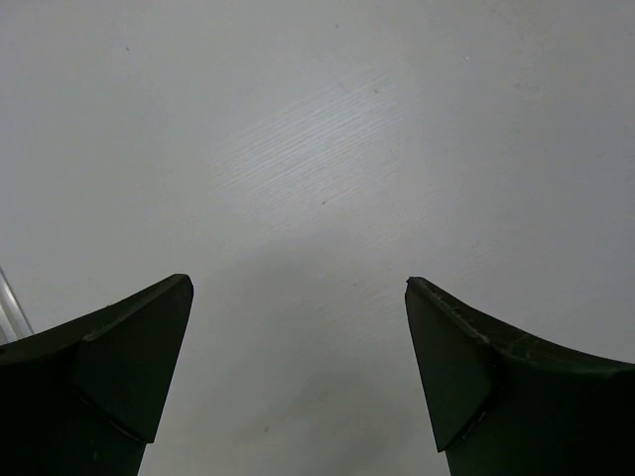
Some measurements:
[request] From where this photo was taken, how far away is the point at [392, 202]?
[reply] 36.2 cm
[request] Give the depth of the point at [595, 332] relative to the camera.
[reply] 35.5 cm
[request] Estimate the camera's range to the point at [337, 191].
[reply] 36.4 cm
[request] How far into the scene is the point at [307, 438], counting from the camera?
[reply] 36.2 cm
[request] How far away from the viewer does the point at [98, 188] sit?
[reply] 37.2 cm
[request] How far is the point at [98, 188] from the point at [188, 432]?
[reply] 24.8 cm
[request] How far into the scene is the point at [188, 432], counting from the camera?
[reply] 36.5 cm
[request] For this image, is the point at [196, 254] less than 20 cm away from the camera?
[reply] no
